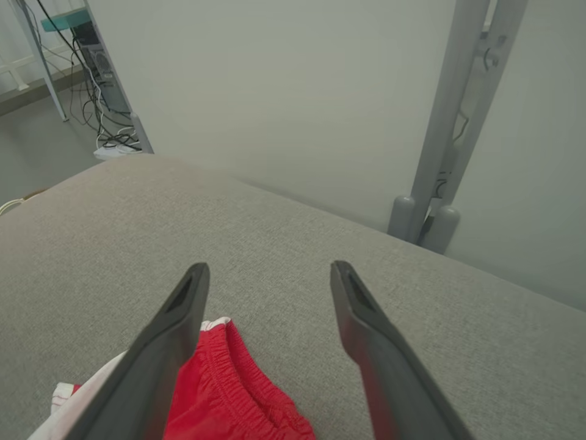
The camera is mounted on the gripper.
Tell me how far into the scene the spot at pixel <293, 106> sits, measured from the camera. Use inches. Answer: It's roughly 24 inches from the lens.
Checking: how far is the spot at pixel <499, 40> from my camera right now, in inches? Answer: Around 16 inches.
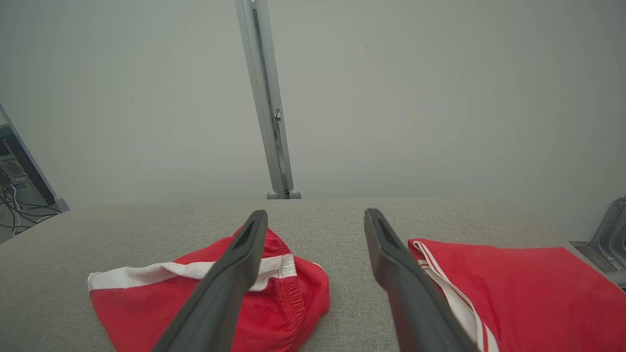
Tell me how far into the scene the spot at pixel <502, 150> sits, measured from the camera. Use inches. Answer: It's roughly 25 inches from the lens.
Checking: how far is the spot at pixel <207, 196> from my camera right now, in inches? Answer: Around 34 inches.
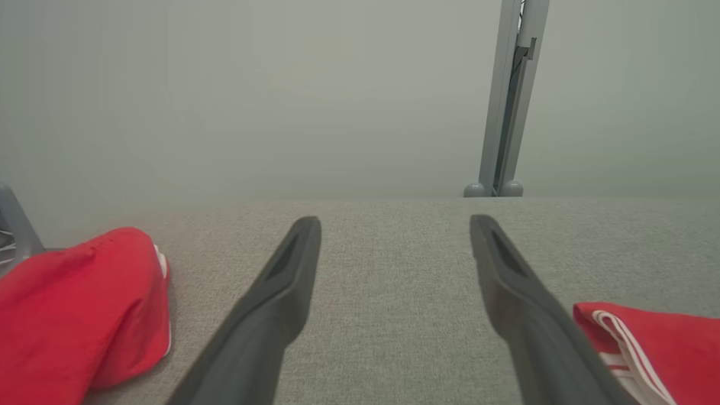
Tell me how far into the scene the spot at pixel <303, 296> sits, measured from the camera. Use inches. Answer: It's roughly 3 inches from the lens.
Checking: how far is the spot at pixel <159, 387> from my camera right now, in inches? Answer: Around 9 inches.
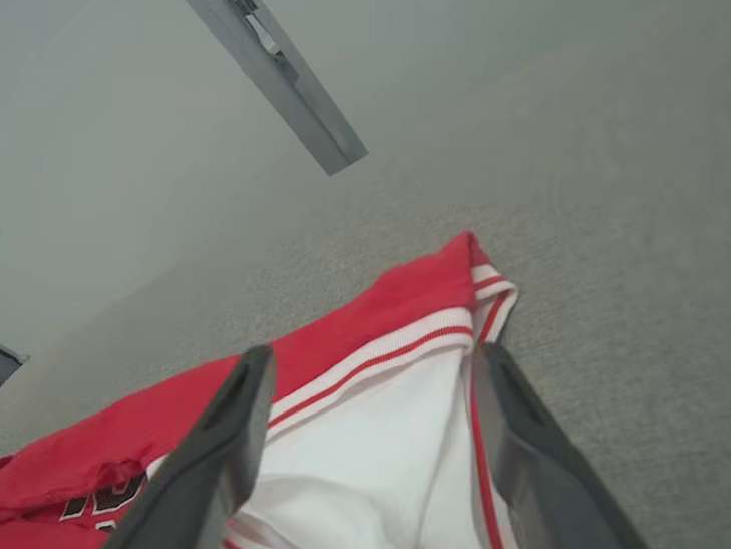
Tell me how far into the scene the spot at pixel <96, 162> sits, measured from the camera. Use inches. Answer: It's roughly 31 inches from the lens.
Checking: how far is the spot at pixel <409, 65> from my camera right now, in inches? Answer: Around 25 inches.
